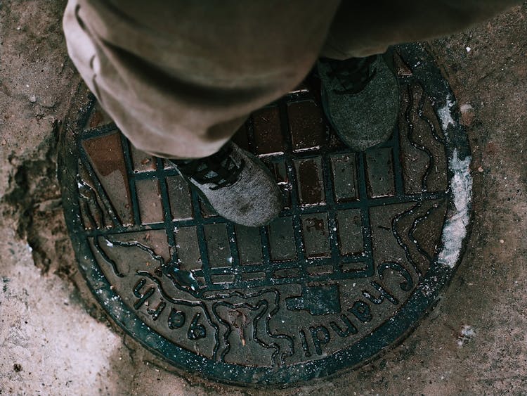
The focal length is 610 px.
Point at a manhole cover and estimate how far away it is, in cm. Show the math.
Pixel: (285, 264)
Endpoints: (83, 270), (468, 205)
Size in the image = √((468 − 83)² + (270 − 205)²) = 390 px
Real size ≈ 59.5 cm
Distance = focal length × real size / size in the image = 610 × 59.5 / 390 = 93.1 cm
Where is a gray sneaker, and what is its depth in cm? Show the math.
Pixel: (235, 185)
Endpoints: (171, 160), (280, 210)
Size in the image = √((280 − 171)² + (210 − 160)²) = 120 px
Real size ≈ 16.9 cm
Distance = focal length × real size / size in the image = 610 × 16.9 / 120 = 85.9 cm
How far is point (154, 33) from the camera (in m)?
0.57
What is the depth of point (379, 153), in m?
0.90
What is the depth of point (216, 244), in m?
0.93
